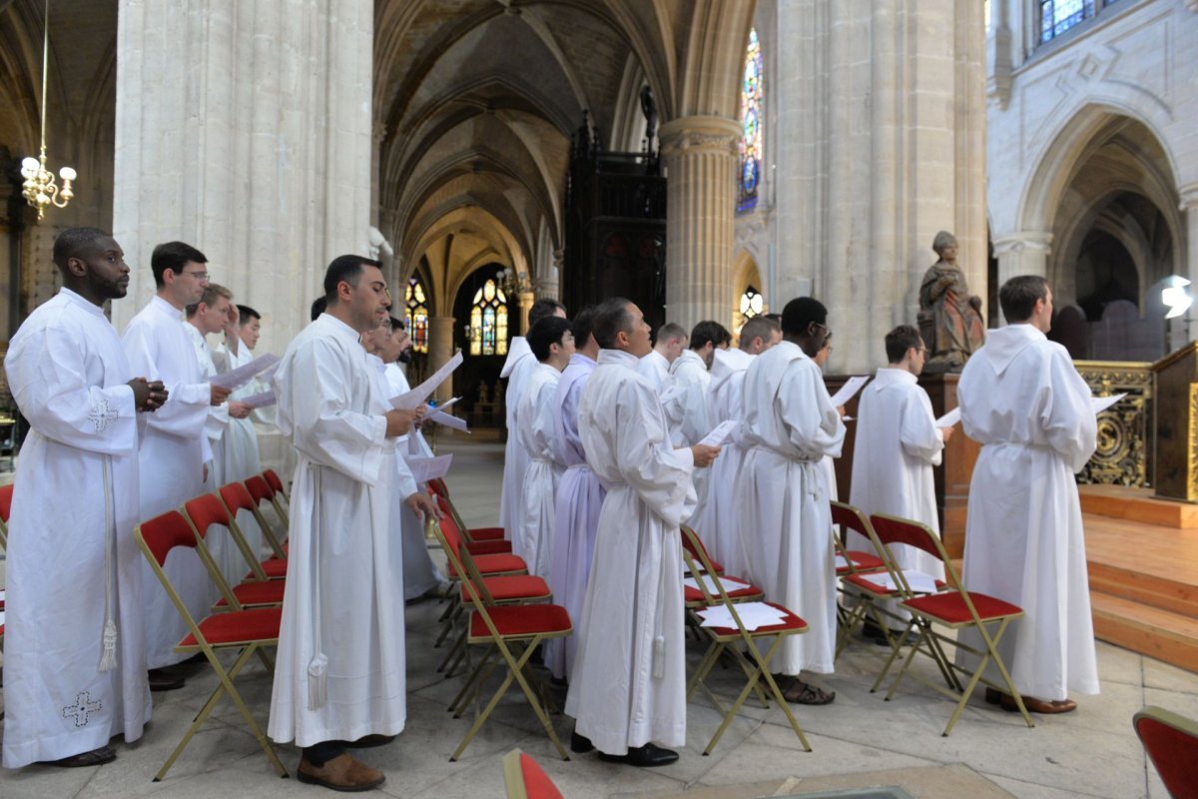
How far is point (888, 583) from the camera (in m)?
4.375
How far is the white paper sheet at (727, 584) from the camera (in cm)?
423.8
